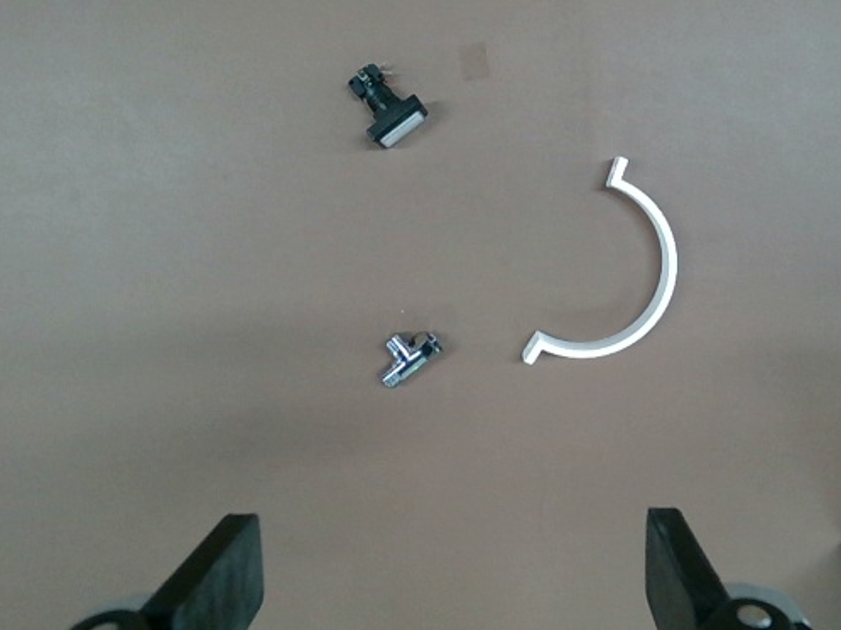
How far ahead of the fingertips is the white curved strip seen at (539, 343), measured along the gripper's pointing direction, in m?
0.405 metres

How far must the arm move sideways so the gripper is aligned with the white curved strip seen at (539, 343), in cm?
Right by 4.5 centimetres

